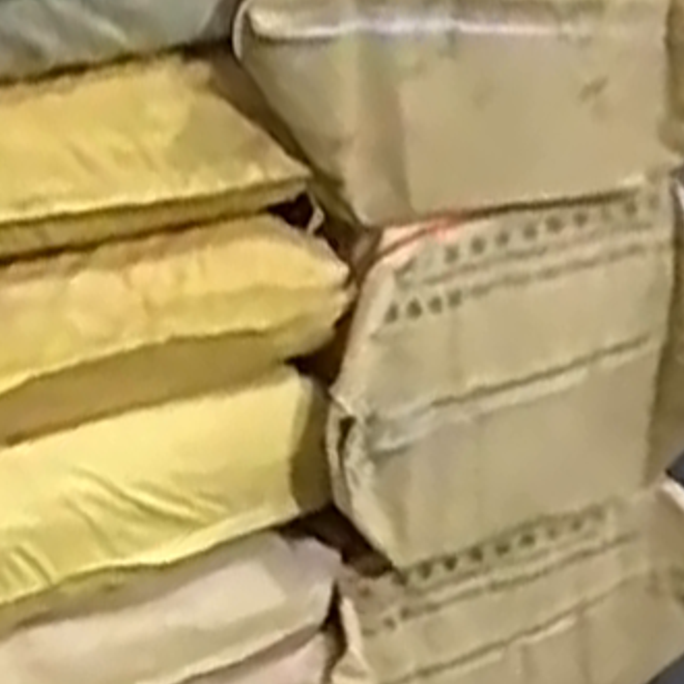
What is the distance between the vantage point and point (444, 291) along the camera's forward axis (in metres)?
1.33

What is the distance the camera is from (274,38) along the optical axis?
116.1cm

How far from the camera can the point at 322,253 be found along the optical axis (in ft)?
4.34

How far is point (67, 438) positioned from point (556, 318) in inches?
16.90

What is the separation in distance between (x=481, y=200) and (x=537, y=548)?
0.37 meters

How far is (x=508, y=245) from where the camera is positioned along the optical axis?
53.28 inches

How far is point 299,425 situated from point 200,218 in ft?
0.64

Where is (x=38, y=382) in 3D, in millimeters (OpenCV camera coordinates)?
(-233, 30, 1230)

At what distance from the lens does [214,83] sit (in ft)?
4.21

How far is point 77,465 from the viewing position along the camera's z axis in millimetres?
1295

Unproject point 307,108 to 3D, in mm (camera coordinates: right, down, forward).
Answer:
(-26, -170, 1216)

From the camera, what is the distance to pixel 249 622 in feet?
4.54

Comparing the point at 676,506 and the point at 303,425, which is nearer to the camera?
the point at 303,425

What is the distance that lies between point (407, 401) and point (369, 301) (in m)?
0.10

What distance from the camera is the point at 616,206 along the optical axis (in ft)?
4.58

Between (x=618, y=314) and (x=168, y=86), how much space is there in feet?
1.47

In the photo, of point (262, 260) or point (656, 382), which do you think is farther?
point (656, 382)

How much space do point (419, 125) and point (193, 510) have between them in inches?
14.28

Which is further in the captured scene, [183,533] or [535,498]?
[535,498]

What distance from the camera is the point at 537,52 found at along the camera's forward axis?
129.4 cm

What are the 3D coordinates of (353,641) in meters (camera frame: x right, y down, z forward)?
(0.011, 0.269, 1.440)
